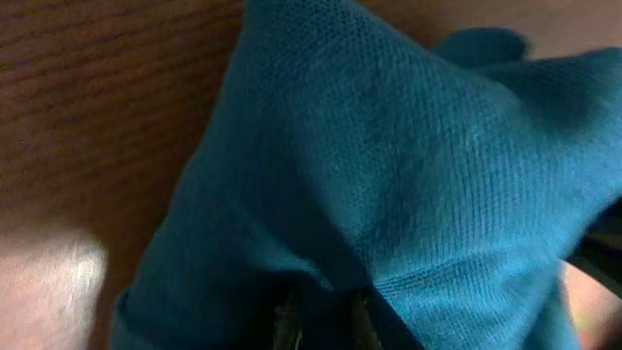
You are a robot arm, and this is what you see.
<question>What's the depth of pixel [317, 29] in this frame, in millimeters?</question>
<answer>approx. 76 mm</answer>
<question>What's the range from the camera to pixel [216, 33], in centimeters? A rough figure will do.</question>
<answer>approx. 10 cm</answer>
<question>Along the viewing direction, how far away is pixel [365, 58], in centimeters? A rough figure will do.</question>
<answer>approx. 8 cm</answer>
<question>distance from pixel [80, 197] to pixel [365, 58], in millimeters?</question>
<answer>approx. 76 mm</answer>
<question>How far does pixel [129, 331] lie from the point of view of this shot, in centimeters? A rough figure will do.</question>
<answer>approx. 9 cm</answer>
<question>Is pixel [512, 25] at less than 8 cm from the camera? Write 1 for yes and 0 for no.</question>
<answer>0</answer>
